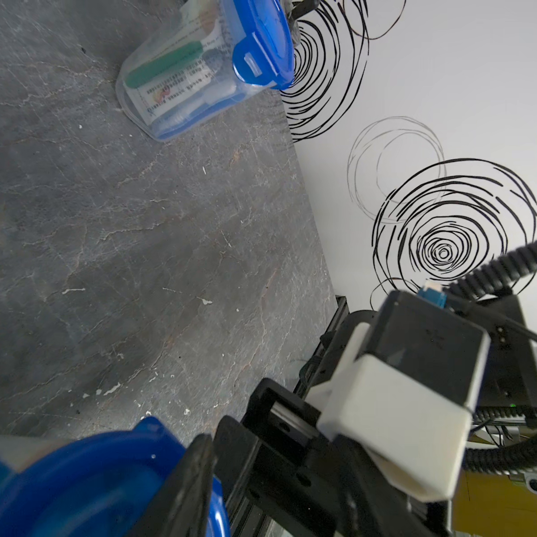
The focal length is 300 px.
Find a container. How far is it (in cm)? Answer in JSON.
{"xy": [220, 51], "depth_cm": 22.4}
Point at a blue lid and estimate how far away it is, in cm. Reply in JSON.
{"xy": [262, 58], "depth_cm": 21.7}
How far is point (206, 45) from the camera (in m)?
0.22
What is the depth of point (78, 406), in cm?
20.2
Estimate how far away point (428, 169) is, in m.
0.60
